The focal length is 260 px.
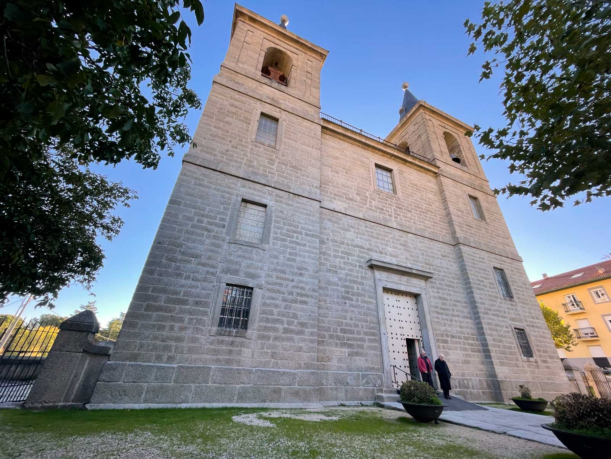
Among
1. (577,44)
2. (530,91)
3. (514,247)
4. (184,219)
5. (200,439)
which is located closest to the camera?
(200,439)

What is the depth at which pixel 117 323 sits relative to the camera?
65625 millimetres

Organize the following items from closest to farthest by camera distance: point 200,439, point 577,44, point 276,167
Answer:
1. point 200,439
2. point 577,44
3. point 276,167

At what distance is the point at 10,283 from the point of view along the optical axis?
23.3 feet

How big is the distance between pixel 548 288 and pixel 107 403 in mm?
37685

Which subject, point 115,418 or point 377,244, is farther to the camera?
point 377,244

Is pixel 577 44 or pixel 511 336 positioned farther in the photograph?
pixel 511 336

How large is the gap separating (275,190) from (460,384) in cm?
899

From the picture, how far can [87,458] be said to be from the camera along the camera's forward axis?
2773mm

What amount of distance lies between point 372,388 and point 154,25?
8.86 meters

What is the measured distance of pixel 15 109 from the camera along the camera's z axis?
262cm

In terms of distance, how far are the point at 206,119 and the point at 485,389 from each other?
13.2 metres

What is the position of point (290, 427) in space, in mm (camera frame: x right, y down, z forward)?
(-249, 3189, 4254)

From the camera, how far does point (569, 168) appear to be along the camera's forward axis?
4.31 m

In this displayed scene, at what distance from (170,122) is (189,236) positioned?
9.41ft

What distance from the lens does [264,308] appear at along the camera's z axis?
694cm

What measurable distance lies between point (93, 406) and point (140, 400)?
75 cm

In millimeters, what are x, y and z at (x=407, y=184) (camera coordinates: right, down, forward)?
(4898, -2159, 12711)

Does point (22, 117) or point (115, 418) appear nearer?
point (22, 117)

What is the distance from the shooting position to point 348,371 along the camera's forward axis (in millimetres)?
7469

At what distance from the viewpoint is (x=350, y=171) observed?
1129 cm

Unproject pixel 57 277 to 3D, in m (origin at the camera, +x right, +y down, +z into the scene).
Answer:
(-8.27, 1.61, 8.79)

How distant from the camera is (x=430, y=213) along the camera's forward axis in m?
12.4
